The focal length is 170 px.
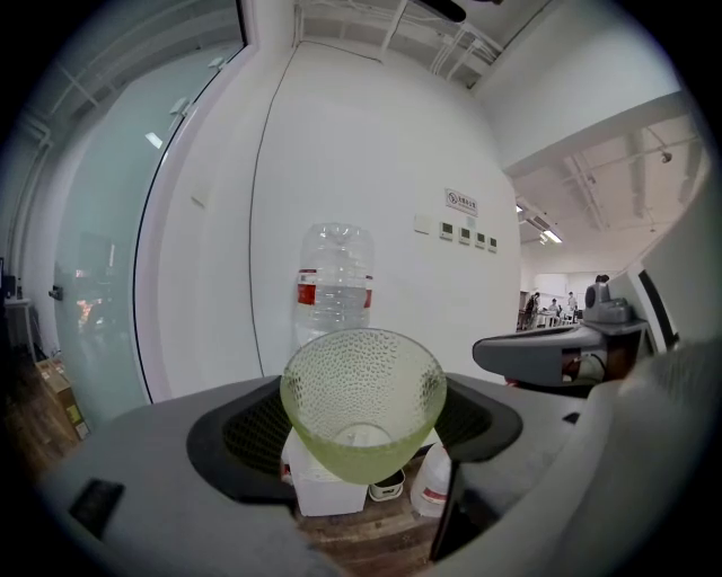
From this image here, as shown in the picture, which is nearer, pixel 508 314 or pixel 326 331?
pixel 326 331

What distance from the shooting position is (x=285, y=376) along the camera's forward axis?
7.9 cm

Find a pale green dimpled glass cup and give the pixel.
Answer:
(361,401)

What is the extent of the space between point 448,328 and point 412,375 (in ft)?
2.978

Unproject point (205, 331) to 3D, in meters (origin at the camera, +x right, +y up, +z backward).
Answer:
(-0.665, -0.182, -0.559)

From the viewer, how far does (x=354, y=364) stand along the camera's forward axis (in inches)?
4.15

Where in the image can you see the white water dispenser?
[320,491]

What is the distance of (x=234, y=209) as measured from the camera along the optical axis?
22.88 inches

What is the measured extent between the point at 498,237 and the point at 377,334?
1.341 m

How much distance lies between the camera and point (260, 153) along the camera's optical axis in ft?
1.947

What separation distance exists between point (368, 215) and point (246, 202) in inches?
21.26

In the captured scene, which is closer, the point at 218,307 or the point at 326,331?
the point at 326,331

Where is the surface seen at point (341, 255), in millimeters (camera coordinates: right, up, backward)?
(-62, 98, -480)

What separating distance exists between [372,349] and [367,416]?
0.185ft

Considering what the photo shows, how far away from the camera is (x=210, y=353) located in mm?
563

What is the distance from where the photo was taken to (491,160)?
3.246 feet

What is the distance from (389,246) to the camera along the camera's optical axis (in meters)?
0.769

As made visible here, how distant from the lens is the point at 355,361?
105 mm

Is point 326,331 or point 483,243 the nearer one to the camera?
point 326,331
